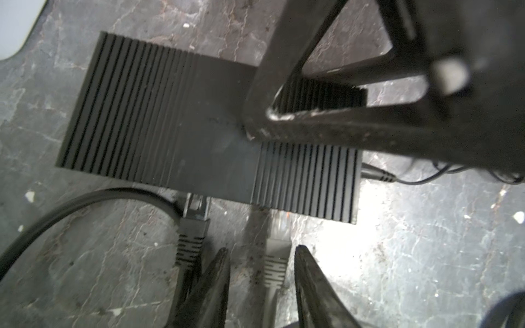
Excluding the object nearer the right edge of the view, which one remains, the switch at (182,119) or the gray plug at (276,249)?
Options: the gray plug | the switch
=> the switch
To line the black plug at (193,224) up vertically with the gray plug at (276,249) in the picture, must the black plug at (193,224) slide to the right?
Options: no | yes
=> yes
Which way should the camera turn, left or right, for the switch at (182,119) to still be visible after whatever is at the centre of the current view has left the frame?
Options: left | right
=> left
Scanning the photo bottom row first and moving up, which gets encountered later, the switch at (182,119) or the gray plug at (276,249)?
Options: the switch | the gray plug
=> the switch
